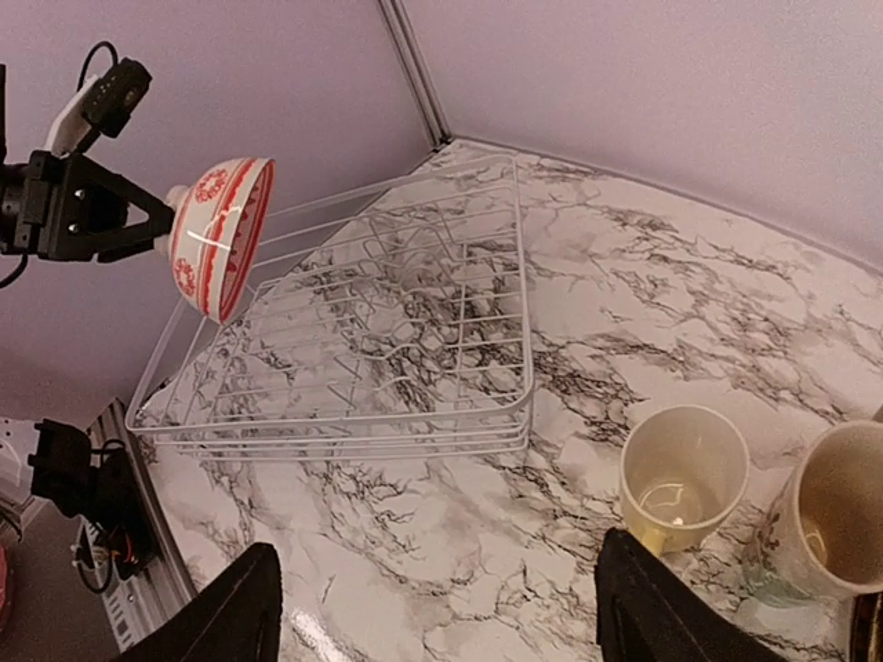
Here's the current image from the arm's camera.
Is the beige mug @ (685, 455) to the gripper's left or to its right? right
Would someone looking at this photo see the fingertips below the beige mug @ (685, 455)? yes
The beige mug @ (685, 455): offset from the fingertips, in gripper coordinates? right 17.3 centimeters, down 11.6 centimeters and forward 15.6 centimeters
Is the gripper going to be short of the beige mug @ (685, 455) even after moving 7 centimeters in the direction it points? yes
